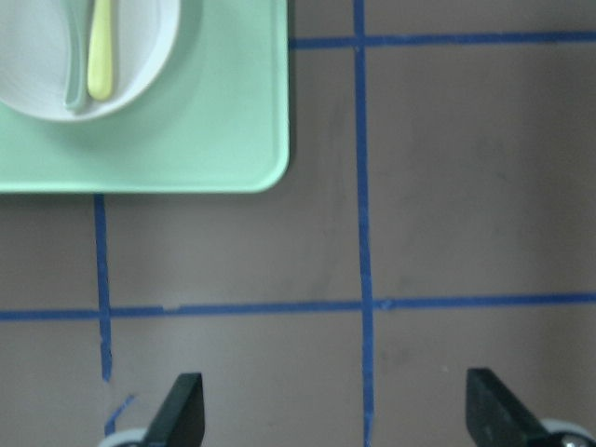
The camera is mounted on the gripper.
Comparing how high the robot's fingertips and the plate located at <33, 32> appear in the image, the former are lower.
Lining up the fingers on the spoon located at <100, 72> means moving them 19cm to the left and 17cm up.
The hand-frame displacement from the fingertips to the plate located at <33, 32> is 25cm to the left, 21cm up and 24cm forward.
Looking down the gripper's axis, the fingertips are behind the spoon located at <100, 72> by 23cm.
